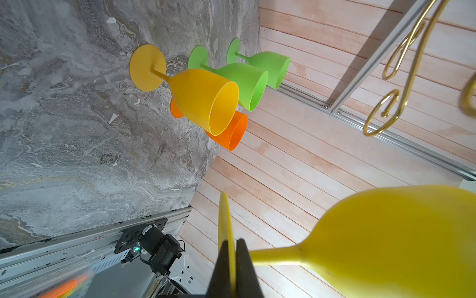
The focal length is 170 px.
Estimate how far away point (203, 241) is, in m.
0.818
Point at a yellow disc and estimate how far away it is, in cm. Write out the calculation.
Location: (147, 58)
Endpoints: (129, 67), (166, 67)
Span in pixels = 166 − 129 = 37 px
True span ≈ 6.6 cm
Distance from the camera = focal length × true span / span in pixels = 170 × 6.6 / 37 = 30.3 cm
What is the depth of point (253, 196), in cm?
80.4
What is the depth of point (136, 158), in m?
0.366
